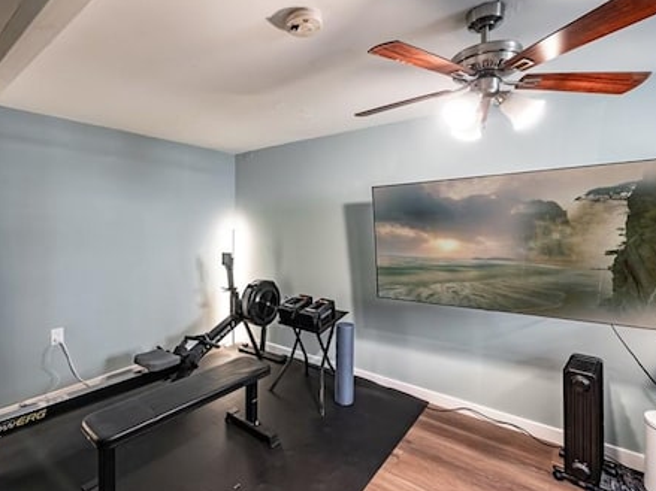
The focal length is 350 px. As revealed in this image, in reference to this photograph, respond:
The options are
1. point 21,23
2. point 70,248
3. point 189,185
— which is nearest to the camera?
point 21,23

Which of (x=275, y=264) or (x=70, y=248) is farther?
(x=275, y=264)

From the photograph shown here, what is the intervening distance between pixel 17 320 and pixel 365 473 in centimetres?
280

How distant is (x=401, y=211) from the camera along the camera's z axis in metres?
2.90

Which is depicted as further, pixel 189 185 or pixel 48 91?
pixel 189 185

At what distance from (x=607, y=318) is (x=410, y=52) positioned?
6.43 feet

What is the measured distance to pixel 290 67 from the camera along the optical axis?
1989 millimetres

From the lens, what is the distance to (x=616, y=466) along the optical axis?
2470 millimetres

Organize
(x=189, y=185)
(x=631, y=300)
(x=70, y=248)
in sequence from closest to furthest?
(x=631, y=300) → (x=70, y=248) → (x=189, y=185)

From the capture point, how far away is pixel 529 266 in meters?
2.43

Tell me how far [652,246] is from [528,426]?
59.8 inches

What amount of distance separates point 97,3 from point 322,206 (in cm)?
262

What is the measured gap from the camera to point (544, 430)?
2.73 metres

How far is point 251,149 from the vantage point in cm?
418

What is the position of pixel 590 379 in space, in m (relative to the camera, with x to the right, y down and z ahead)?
(1.50, 0.77, 2.25)

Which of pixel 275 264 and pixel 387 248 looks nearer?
pixel 387 248

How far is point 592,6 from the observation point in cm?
156

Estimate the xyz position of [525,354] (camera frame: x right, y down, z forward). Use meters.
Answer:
(1.42, 0.79, 2.79)

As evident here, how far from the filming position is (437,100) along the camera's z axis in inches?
103

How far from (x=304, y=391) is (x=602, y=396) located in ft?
7.01

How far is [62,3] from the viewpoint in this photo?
110 cm

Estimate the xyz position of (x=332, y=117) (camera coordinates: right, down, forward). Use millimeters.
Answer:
(15, -1110, 2995)

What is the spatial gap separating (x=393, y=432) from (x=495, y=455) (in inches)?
25.9
